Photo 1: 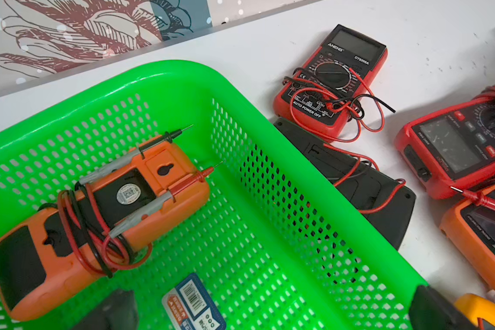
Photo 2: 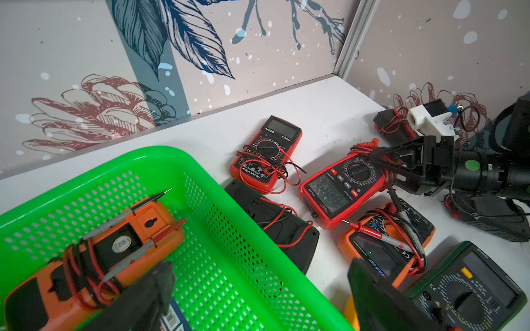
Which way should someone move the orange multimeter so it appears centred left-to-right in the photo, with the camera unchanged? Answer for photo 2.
left
